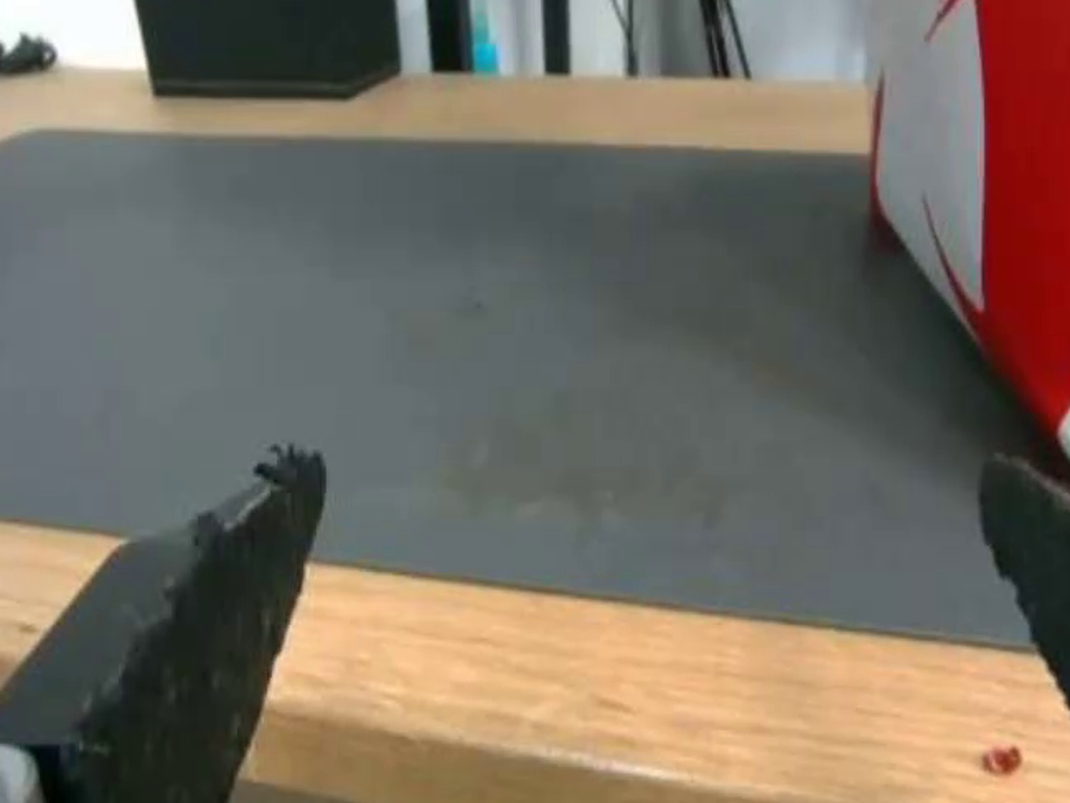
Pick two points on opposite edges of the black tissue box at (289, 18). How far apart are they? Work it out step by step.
Actual size ≈ 23.2 cm
Edge pixels: (138, 25), (397, 14)
Apparent size = √((397 − 138)² + (25 − 14)²) = 259 px
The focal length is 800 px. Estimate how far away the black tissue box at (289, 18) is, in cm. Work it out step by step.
Distance = focal length × actual size / apparent size = 800 × 23.2 / 259 = 71.7 cm
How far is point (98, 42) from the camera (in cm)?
86.6
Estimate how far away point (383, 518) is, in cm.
28.1
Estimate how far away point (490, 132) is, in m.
0.62
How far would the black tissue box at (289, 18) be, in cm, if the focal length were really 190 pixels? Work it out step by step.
Distance = focal length × actual size / apparent size = 190 × 23.2 / 259 = 17.0 cm
